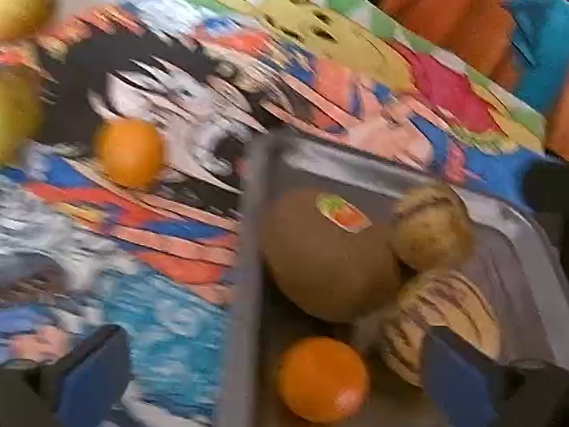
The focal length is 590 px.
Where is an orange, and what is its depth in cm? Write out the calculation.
Location: (322, 381)
Opposite edges: (304, 420), (340, 341)
Size in the image = √((340 − 304)² + (420 − 341)²) = 87 px
Real size ≈ 3.2 cm
Depth = focal length × real size ÷ size in the image = 590 × 3.2 ÷ 87 = 21.7 cm
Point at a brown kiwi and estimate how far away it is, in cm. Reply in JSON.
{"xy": [330, 257], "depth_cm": 23.5}
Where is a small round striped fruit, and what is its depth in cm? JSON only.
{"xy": [432, 229], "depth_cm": 28.7}
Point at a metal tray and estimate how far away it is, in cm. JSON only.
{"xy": [518, 269], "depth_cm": 34.4}
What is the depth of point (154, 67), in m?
0.372
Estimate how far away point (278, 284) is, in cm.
25.1
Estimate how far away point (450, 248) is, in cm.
28.6
